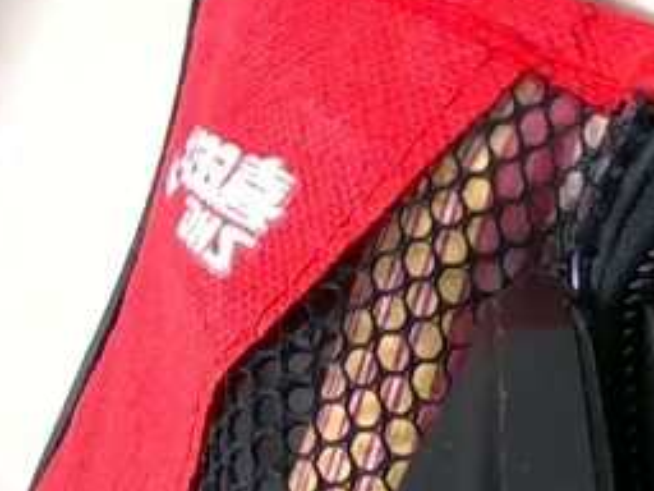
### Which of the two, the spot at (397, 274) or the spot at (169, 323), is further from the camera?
spot at (169, 323)

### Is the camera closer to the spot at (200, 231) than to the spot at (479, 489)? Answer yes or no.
No.

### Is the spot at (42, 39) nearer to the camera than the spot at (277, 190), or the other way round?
spot at (277, 190)

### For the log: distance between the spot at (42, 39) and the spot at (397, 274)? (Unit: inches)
7.1

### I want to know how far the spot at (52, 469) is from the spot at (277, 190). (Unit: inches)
2.9

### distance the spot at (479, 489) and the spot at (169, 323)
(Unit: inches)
3.2

